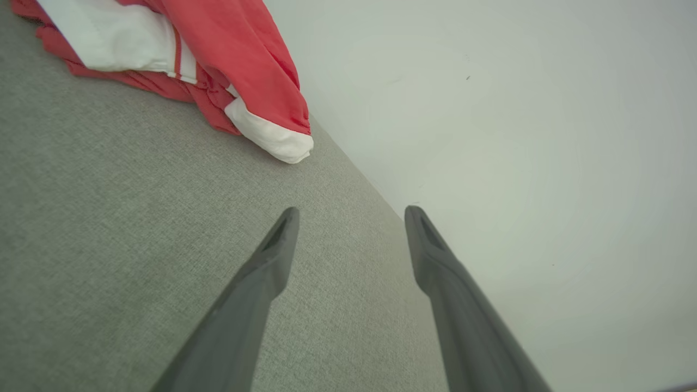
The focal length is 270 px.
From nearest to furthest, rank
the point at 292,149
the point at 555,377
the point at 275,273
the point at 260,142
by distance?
the point at 275,273
the point at 260,142
the point at 292,149
the point at 555,377

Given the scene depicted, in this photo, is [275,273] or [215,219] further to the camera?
[215,219]

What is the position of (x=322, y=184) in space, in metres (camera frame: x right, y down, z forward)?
(-0.033, -0.029, 0.325)

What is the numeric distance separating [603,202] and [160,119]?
0.88 m

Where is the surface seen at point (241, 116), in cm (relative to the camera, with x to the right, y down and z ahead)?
(-8.2, -6.9, 19.8)

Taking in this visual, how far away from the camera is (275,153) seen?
24.4 centimetres

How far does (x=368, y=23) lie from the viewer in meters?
0.50

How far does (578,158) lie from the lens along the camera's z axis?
1.909ft

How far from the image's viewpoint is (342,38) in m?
0.51

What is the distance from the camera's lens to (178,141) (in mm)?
198

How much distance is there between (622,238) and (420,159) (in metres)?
0.59

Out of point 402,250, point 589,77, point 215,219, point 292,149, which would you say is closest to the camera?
point 215,219

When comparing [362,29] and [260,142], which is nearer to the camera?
[260,142]

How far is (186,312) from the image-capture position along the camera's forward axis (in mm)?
151

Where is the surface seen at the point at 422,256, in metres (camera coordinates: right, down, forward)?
(0.023, 0.016, 0.085)

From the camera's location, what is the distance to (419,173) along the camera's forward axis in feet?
2.09

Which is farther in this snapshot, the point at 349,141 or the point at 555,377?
the point at 555,377

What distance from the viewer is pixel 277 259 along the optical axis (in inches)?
3.23

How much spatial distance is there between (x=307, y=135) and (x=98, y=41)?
6.68 inches

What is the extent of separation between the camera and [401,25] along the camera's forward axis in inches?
19.50

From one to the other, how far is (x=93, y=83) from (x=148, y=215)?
0.10 metres

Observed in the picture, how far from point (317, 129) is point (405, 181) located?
304 millimetres

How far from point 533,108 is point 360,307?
1.838ft
